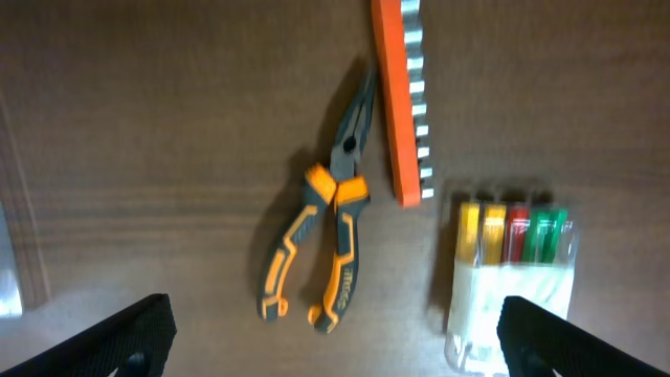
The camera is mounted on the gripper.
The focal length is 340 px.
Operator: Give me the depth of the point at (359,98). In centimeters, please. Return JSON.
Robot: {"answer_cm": 19.4}
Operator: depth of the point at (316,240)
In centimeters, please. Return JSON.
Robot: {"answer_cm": 22.1}
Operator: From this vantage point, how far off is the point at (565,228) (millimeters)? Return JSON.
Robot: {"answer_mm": 204}
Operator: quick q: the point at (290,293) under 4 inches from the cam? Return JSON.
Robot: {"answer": false}
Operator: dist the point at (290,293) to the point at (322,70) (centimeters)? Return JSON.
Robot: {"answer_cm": 14.5}
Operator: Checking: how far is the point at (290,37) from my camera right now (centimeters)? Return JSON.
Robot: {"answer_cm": 19.6}
